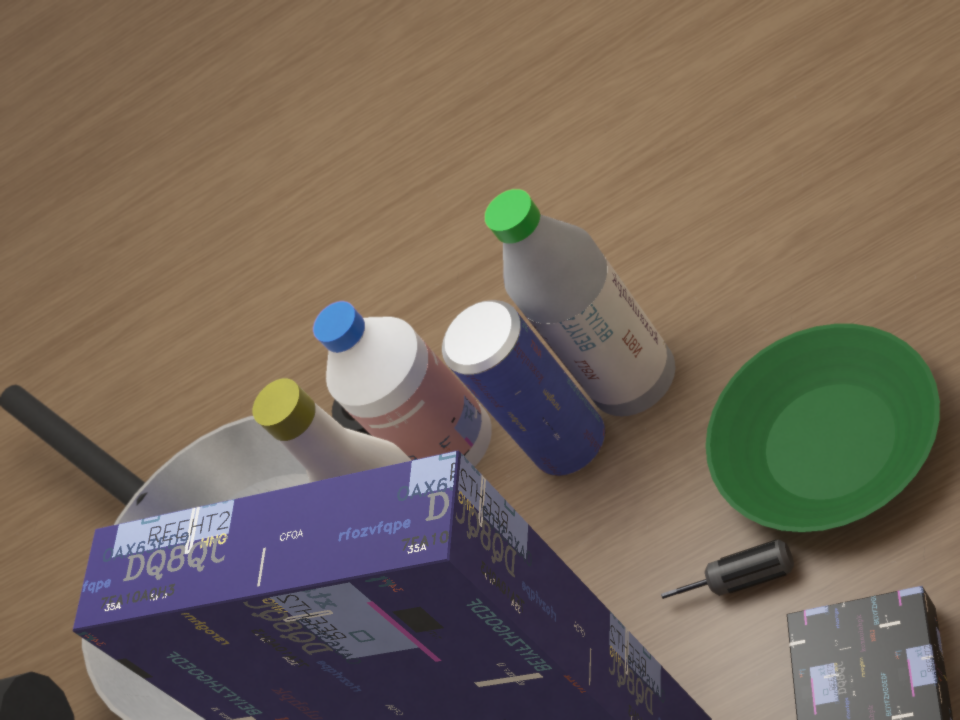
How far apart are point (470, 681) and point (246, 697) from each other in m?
0.12

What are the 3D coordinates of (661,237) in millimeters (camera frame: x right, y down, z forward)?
(126, -85, 1171)

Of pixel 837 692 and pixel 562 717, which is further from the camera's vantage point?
pixel 837 692

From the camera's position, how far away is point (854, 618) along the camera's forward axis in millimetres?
912

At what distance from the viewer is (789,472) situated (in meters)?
1.01

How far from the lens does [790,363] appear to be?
3.417ft

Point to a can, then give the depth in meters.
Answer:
[523,387], 1.019 meters

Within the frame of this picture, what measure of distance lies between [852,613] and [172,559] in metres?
0.37

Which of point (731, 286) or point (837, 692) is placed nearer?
point (837, 692)

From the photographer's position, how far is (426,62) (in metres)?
1.40

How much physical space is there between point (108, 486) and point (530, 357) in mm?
382

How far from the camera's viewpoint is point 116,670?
1148 mm

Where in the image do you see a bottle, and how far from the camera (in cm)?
(580, 307), 101.2 cm

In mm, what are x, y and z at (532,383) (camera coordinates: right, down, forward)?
(32, 14, 1021)

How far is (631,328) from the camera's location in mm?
1049

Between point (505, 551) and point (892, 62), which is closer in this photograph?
point (505, 551)

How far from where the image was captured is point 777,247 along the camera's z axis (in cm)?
111.7

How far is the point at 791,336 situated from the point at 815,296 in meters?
0.05

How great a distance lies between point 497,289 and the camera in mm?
1218
